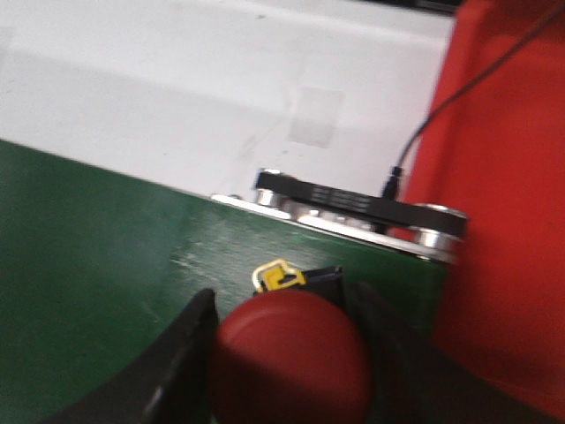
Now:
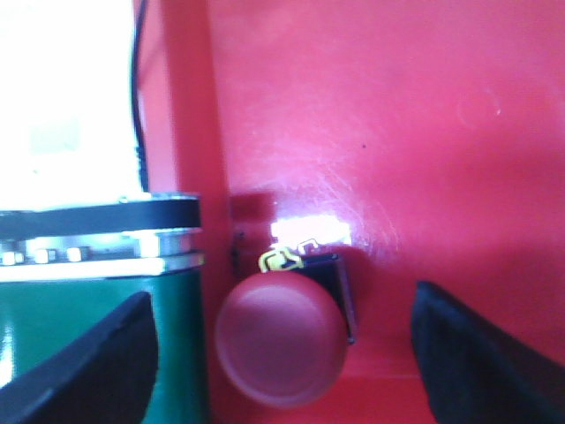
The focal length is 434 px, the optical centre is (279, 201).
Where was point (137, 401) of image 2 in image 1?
on the gripper
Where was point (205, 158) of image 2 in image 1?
[436, 189]
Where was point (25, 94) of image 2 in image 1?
[295, 92]
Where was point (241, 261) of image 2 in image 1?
hidden
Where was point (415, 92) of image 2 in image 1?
out of view
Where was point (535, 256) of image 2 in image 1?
out of view
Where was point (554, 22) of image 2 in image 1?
out of view
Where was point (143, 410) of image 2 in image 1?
on the gripper
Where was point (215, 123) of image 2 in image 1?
[445, 166]
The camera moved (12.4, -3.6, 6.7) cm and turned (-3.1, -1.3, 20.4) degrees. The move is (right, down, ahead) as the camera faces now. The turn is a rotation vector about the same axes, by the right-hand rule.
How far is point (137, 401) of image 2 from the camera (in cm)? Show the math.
Same point in image 1: it moves with the camera, so can't triangulate
Depth by eye ≈ 9.9 cm
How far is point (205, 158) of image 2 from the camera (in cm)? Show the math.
Same point in image 1: (436, 189)
Lens distortion: small
With the camera's turn undone = (436, 189) rotated by (3.1, 1.3, -20.4) degrees = (430, 109)
Disparity in x = 430 - 205 = 225 px
Pixels from centre = 430 - 279 = 151 px
Depth = (focal length · move right - pixels from centre · move ahead) / disparity = (434 · 12.4 - 151 · 6.7) / 225 = (5381.6 - 1011.7) / 225 = 4369.9 / 225 = 19.4 cm
